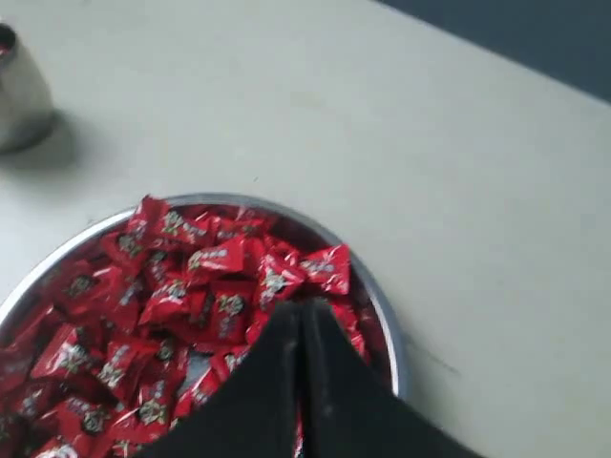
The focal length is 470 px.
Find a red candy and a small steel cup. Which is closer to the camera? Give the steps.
Red candy: pixel (326, 266), depth: about 28.6 cm
Small steel cup: pixel (26, 105), depth: about 35.3 cm
Depths: 28.6 < 35.3
Closer: red candy
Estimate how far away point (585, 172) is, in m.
0.38
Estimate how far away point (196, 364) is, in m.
0.29
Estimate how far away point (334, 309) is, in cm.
27.8
